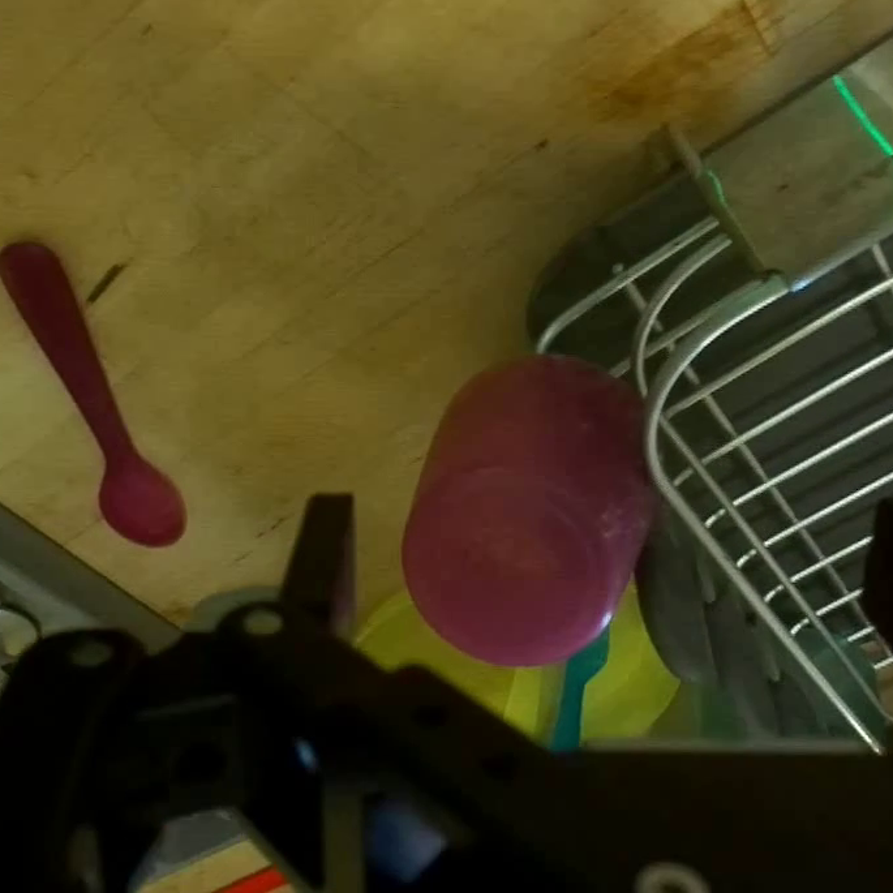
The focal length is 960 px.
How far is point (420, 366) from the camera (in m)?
0.388
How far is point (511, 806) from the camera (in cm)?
7.8
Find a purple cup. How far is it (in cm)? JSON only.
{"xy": [532, 497], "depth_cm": 24.3}
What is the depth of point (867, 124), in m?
0.251
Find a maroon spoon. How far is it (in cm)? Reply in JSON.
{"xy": [144, 512], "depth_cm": 41.9}
